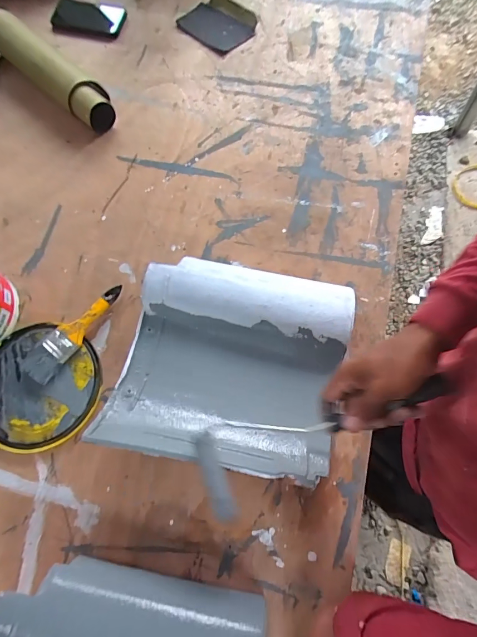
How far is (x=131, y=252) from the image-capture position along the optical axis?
24.00 inches

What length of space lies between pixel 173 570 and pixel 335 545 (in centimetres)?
22.0

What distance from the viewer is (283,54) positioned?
0.75 meters

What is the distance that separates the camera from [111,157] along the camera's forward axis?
0.68 meters

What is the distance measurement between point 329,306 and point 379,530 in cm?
101.8

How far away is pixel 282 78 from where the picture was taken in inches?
28.80

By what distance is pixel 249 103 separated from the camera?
28.18 inches

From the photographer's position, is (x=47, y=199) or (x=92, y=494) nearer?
(x=92, y=494)

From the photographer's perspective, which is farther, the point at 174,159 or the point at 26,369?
the point at 174,159

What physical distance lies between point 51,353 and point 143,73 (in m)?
0.63

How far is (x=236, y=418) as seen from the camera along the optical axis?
499 millimetres

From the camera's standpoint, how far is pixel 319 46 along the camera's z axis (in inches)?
29.88

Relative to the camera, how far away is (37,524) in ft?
1.55

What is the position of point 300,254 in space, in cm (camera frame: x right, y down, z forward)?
(10.9, -10.9, 59.6)

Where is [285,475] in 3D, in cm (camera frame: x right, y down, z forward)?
(6.0, 20.1, 41.9)

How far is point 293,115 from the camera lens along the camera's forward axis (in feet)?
2.29

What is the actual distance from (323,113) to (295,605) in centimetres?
83.4

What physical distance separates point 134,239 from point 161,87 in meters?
0.36

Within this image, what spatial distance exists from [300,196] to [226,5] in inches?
19.95

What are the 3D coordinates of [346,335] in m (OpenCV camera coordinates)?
(0.158, 0.027, 0.488)

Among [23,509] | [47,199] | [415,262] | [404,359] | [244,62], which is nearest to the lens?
[404,359]

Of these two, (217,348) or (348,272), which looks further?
(348,272)

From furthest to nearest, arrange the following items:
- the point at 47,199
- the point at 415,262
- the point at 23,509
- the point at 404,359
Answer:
1. the point at 415,262
2. the point at 47,199
3. the point at 23,509
4. the point at 404,359
